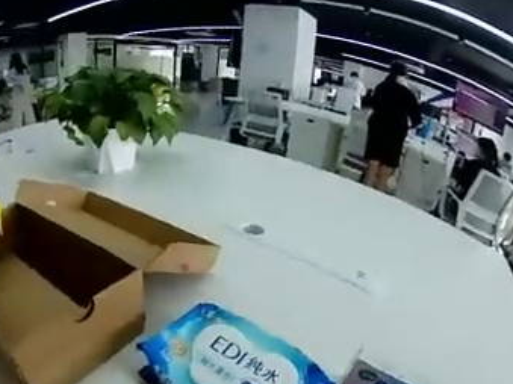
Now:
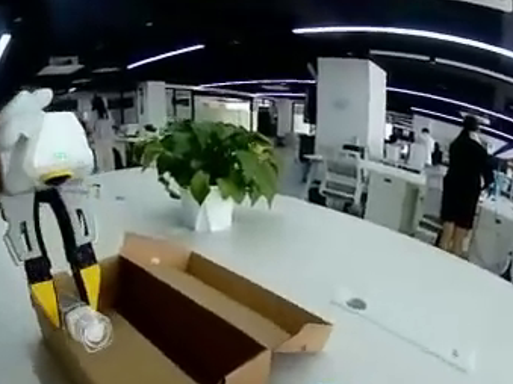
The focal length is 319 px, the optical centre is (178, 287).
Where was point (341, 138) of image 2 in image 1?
[265, 81]
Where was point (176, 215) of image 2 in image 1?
[83, 161]
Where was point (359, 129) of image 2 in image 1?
[284, 73]
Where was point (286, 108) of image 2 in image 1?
[212, 53]
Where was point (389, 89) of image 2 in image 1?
[319, 36]
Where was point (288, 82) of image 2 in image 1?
[213, 28]
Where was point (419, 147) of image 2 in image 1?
[348, 90]
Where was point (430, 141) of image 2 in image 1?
[360, 85]
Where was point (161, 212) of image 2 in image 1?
[69, 160]
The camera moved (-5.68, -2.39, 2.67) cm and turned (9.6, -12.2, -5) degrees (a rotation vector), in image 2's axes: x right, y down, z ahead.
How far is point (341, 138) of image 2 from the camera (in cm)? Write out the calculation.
Match in image 1: (265, 81)
Lens distortion: too large to triangulate
Depth by eye ≈ 445.9 cm
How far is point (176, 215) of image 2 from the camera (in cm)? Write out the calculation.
Match in image 1: (83, 161)
Lens distortion: too large to triangulate
Depth by eye ≈ 97.4 cm
